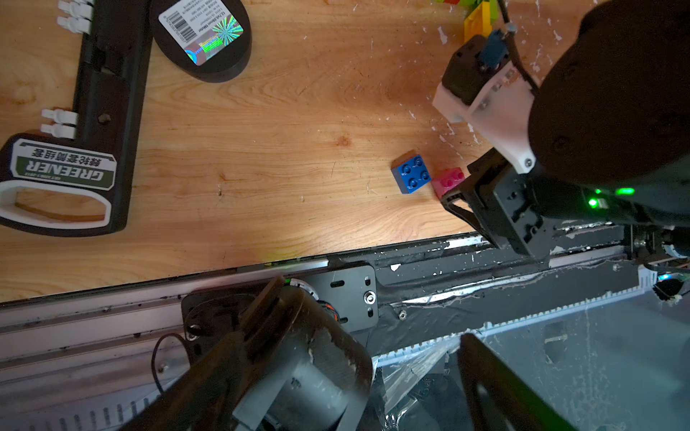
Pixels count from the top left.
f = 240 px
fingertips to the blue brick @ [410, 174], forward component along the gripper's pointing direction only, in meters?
It's 0.193 meters.
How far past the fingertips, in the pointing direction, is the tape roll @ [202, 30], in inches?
7.8 inches.
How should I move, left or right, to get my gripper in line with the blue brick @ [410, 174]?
That's right.
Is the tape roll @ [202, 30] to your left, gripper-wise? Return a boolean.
True
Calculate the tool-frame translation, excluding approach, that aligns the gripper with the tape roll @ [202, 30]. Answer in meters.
Move 0.131 meters left and 0.124 meters up.
